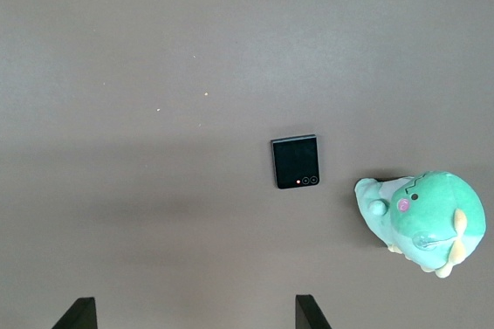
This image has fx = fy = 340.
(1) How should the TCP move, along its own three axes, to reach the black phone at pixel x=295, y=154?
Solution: right: 0.140 metres, then up: 0.056 metres, then forward: 0.395 metres
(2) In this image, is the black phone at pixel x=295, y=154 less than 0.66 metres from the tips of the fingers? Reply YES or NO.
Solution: YES
